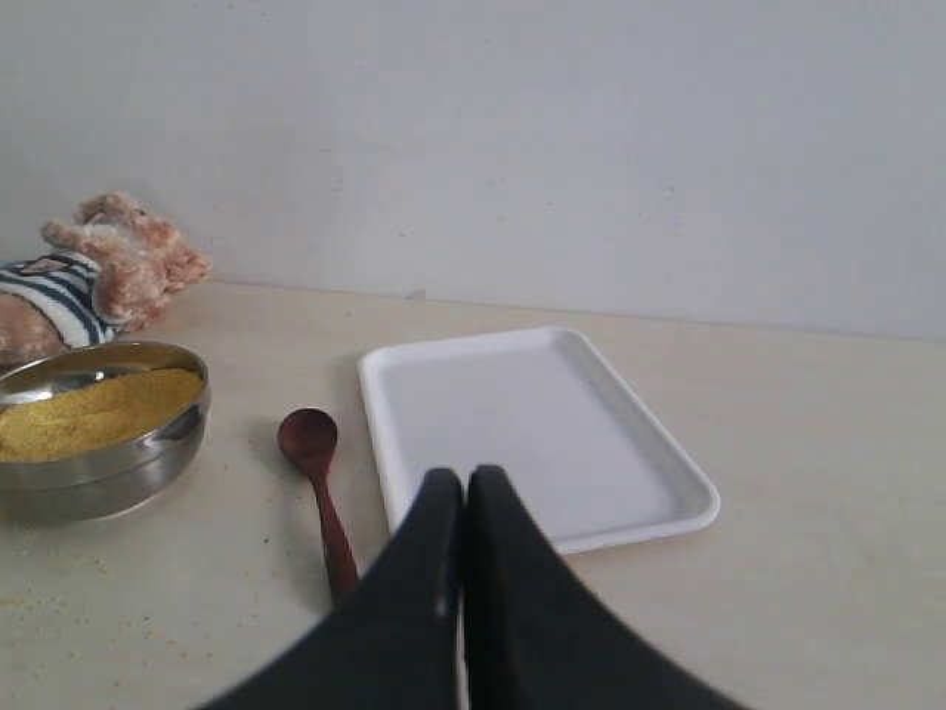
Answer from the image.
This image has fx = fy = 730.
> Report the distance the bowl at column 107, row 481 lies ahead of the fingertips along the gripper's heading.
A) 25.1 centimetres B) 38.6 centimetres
A) 25.1 centimetres
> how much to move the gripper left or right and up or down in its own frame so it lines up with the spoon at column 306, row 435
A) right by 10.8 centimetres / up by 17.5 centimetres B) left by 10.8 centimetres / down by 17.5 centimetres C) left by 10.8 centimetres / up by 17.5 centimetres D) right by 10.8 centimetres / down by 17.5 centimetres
B) left by 10.8 centimetres / down by 17.5 centimetres
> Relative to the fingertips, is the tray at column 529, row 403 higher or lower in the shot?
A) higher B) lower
A) higher
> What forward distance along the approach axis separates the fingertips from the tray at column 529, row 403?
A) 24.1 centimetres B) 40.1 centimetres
B) 40.1 centimetres
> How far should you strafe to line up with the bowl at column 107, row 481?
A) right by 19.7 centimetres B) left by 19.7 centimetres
B) left by 19.7 centimetres
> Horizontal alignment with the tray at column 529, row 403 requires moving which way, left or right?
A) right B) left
A) right
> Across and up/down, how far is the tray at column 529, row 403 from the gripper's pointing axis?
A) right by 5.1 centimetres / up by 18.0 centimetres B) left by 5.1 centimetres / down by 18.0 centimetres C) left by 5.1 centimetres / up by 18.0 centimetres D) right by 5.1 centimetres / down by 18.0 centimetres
D) right by 5.1 centimetres / down by 18.0 centimetres
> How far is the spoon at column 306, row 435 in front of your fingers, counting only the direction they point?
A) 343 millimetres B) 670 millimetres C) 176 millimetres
A) 343 millimetres
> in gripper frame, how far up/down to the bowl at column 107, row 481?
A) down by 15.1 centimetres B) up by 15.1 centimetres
A) down by 15.1 centimetres
